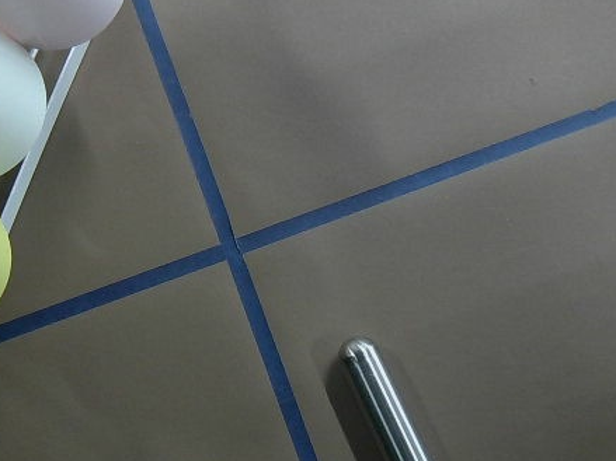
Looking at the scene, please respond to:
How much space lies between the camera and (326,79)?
39.8 centimetres

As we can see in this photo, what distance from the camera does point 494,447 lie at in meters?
0.369

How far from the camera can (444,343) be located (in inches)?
14.84

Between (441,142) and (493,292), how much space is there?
0.311ft

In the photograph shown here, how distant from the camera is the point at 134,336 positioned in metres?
0.375

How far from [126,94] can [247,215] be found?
0.337 feet

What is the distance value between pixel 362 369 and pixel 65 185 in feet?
0.669

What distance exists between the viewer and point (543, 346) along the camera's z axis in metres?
0.377

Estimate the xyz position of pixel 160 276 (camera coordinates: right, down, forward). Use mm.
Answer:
(-86, 27, 380)

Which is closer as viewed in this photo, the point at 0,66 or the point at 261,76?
the point at 0,66

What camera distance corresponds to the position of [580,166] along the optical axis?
393mm

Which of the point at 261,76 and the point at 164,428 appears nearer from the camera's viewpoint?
the point at 164,428

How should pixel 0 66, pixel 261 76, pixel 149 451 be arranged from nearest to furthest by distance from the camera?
pixel 0 66
pixel 149 451
pixel 261 76

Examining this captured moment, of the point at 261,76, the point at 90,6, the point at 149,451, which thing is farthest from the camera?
the point at 261,76

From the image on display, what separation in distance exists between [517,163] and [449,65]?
73 millimetres

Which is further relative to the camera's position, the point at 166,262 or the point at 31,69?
the point at 166,262

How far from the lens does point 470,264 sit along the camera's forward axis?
38.4cm

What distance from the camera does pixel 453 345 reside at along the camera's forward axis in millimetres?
377

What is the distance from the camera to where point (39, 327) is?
37.5cm

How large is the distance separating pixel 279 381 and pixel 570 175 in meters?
0.213

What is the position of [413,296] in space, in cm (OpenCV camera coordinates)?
(6.2, 3.9, 38.1)

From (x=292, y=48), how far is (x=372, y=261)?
0.138 meters

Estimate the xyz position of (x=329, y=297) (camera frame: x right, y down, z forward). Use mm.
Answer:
(12, 39, 380)
